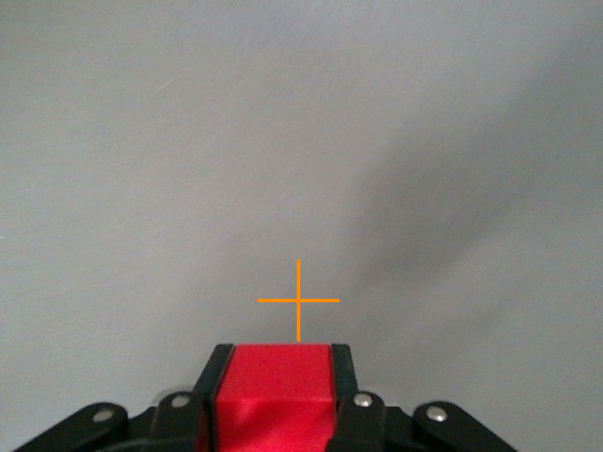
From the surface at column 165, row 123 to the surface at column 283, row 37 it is 7.6 centimetres.
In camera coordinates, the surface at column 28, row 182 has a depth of 23.1 centimetres.
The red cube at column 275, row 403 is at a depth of 11.7 centimetres.
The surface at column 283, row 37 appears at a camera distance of 21.0 centimetres.
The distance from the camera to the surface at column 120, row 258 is 24.0 centimetres.
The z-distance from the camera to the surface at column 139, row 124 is 22.2 centimetres.
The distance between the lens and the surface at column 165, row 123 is 22.1 centimetres.
